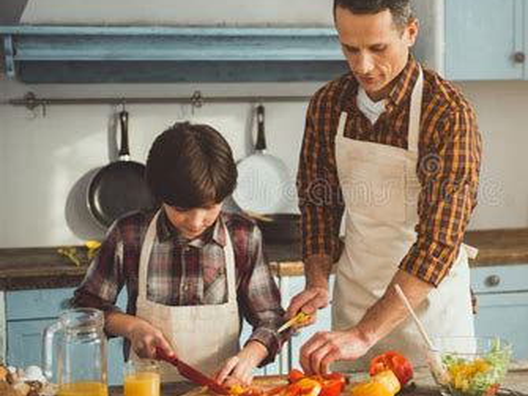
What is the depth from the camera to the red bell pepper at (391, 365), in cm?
251.0
